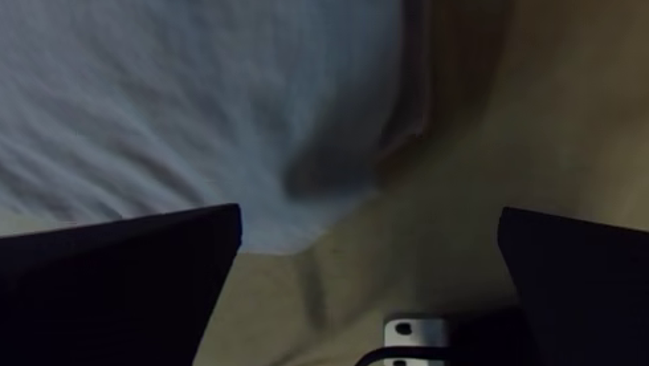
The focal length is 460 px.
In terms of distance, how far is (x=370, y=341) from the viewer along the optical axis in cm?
21.4

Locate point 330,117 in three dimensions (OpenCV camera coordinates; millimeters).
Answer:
(2, -18, 124)

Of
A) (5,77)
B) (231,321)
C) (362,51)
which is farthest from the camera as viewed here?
(231,321)

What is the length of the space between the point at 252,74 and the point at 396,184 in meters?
0.06

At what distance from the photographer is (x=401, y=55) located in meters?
0.11

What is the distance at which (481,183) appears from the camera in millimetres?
138

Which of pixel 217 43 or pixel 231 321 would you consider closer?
pixel 217 43

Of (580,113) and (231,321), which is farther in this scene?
(231,321)

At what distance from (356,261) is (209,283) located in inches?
3.15

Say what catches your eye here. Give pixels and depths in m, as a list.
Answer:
- t-shirt (135,37): 0.117 m

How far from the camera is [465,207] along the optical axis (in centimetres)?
14.5

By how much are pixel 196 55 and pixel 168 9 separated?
15 millimetres

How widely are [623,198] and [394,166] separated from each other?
0.274 ft

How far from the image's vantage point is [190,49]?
11.7cm

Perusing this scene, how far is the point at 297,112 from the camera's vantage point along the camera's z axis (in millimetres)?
125

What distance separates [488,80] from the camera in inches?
4.45

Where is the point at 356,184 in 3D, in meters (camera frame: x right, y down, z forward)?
(0.010, 0.001, 0.141)

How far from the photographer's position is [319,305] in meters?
0.20
